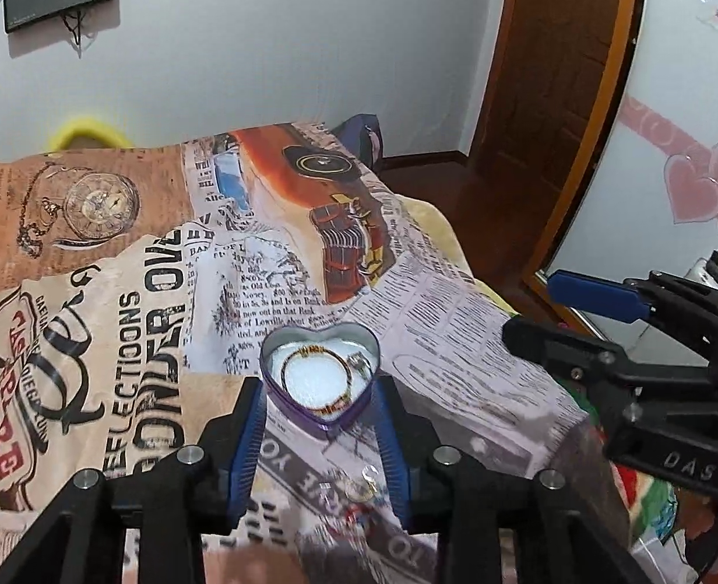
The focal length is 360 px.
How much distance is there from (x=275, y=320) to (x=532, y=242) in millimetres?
1633

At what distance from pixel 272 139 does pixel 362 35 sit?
102.2 centimetres

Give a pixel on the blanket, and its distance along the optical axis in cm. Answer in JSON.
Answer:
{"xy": [144, 329], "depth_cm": 28.7}

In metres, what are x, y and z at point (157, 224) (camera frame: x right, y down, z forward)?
(-0.292, -0.100, 0.456)

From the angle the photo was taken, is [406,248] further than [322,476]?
Yes

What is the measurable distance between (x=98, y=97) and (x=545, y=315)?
1815 mm

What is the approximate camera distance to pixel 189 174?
614mm

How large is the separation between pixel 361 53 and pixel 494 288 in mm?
1152

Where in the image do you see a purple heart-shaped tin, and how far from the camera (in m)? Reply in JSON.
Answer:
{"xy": [319, 370], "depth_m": 0.285}

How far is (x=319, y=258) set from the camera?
1.313ft

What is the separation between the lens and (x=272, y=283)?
0.356 meters

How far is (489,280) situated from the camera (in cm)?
136.3

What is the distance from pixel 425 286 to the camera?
0.403 meters

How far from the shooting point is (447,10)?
137.1 centimetres

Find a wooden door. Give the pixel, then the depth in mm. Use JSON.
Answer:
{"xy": [552, 67], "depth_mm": 1368}

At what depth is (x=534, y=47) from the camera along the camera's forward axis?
1393 millimetres

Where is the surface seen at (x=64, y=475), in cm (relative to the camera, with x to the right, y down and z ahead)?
(-20.9, 13.5, 16.7)

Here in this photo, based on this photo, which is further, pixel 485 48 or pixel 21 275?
pixel 485 48

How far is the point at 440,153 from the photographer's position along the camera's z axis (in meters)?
2.085

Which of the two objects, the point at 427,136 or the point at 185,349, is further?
the point at 427,136
